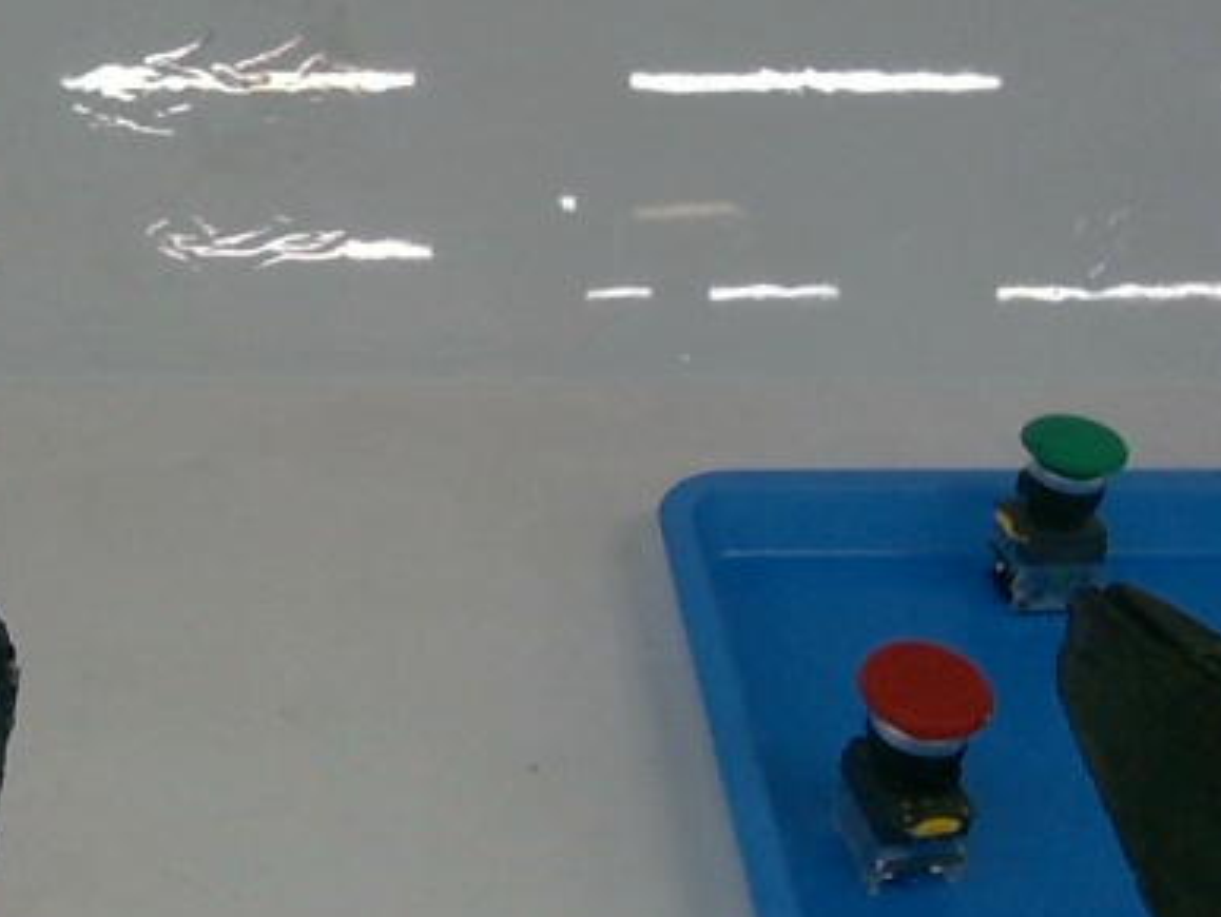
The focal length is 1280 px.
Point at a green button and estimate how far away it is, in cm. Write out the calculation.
Pixel: (1067, 444)
Endpoints: (1026, 447), (1127, 447)
Apparent size = 1127 - 1026 = 101 px
Actual size ~ 3.8 cm
Depth = focal length * actual size / apparent size = 1280 * 3.8 / 101 = 48.2 cm
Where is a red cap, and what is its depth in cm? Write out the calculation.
Pixel: (928, 690)
Endpoints: (861, 690), (991, 690)
Apparent size = 991 - 861 = 130 px
Actual size ~ 3.8 cm
Depth = focal length * actual size / apparent size = 1280 * 3.8 / 130 = 37.4 cm
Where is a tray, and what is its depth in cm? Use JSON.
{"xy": [801, 570], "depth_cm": 53.9}
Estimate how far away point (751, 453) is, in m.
0.63
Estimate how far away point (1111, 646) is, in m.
0.10
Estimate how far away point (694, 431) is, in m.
0.65
